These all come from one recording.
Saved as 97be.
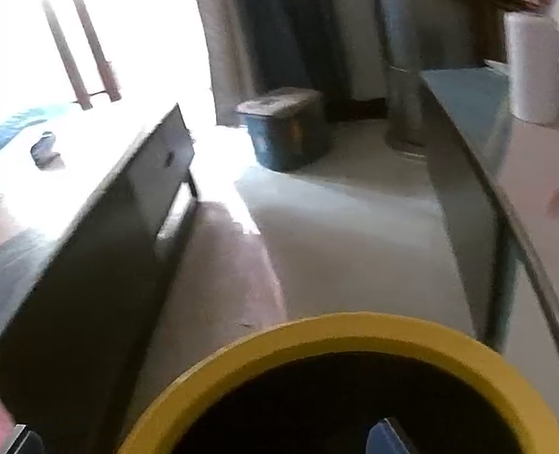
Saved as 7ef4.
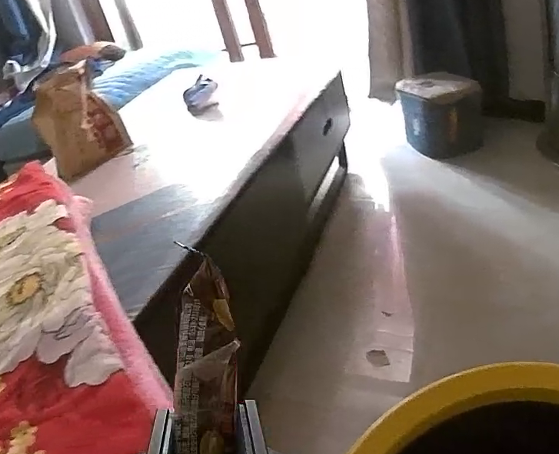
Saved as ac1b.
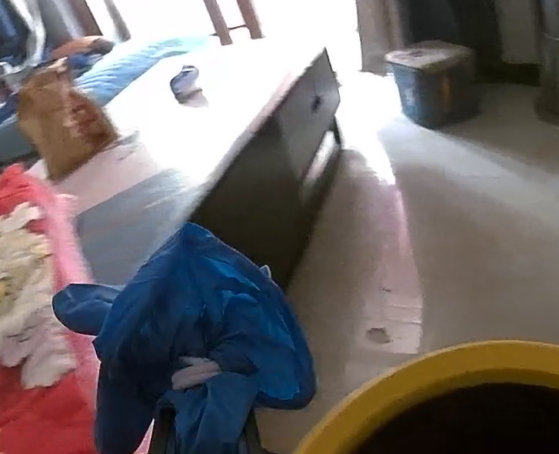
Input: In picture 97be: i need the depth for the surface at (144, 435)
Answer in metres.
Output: 0.27
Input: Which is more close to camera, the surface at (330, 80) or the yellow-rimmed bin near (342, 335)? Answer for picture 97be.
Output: yellow-rimmed bin near (342, 335)
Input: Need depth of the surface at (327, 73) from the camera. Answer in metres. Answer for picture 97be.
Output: 1.91
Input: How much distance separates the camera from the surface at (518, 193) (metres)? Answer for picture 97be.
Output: 0.58
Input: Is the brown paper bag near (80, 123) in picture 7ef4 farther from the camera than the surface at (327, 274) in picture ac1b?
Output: no
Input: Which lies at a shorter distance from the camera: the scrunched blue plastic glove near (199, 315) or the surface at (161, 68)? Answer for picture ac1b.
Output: scrunched blue plastic glove near (199, 315)
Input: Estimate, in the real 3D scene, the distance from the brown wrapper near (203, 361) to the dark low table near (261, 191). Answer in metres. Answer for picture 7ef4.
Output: 0.81
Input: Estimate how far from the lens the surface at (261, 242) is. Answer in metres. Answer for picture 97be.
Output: 1.42
